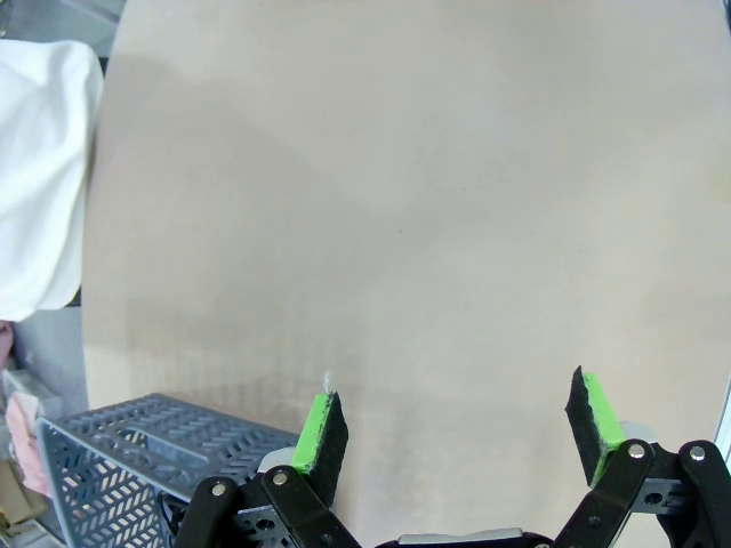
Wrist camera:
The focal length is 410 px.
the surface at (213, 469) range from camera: 231 millimeters
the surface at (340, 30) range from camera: 277 millimeters
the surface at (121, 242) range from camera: 354 millimeters
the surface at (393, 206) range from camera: 274 millimeters
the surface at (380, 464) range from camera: 287 millimeters
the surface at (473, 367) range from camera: 264 millimeters
